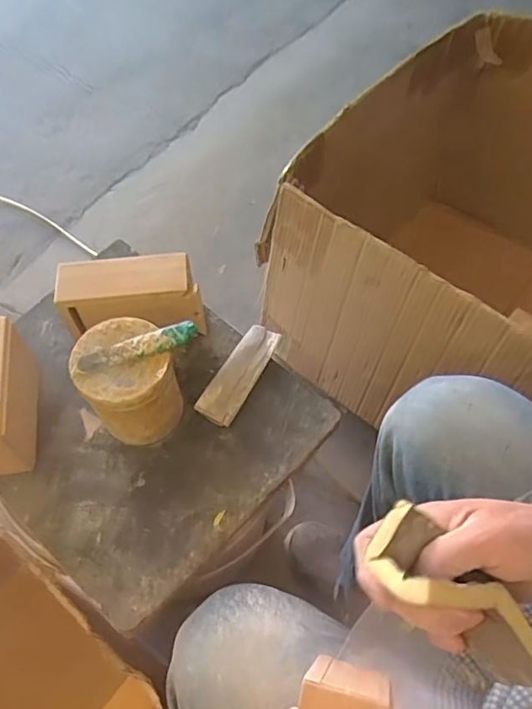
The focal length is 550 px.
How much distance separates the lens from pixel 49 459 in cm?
51.7

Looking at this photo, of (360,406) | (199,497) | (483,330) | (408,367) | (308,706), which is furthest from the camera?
(360,406)

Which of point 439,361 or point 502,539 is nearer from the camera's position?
point 502,539

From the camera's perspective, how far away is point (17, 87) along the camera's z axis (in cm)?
141.8

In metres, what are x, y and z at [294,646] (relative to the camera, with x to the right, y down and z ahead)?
(0.021, 0.207, 0.371)

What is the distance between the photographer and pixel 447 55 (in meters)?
0.81

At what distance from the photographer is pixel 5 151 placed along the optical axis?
130.4 cm

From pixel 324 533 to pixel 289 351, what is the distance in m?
0.28

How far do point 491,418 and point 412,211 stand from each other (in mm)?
695

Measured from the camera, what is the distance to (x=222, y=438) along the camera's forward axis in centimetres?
51.7

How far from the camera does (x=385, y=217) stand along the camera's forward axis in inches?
42.18

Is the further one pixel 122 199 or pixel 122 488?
pixel 122 199

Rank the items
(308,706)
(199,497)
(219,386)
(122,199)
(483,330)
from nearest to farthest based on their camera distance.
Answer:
(308,706) → (199,497) → (219,386) → (483,330) → (122,199)

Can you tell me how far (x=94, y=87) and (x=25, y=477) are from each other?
1223 mm

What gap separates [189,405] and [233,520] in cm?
12.2

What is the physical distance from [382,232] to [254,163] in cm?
32.5

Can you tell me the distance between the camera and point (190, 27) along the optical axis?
4.672ft

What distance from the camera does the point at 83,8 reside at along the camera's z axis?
5.420 feet

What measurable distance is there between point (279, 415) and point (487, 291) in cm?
72.1

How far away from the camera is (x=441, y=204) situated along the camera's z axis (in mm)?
1043

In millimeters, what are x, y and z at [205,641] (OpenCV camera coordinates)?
(-43, 208, 376)

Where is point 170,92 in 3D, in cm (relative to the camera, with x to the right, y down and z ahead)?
(-22.8, -61.1, 139.7)

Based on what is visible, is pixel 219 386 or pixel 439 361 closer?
pixel 219 386
